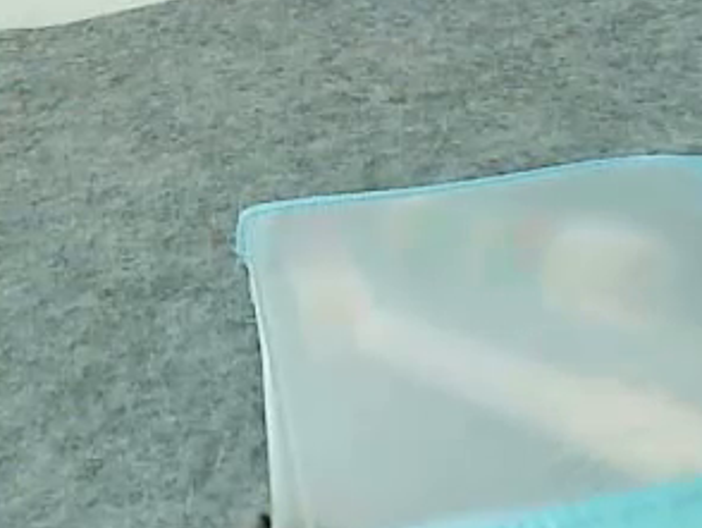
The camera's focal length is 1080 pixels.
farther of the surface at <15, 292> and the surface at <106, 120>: The surface at <106, 120>.
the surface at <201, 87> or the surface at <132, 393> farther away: The surface at <201, 87>.
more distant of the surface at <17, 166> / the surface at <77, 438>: The surface at <17, 166>.
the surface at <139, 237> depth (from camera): 30.7 centimeters.
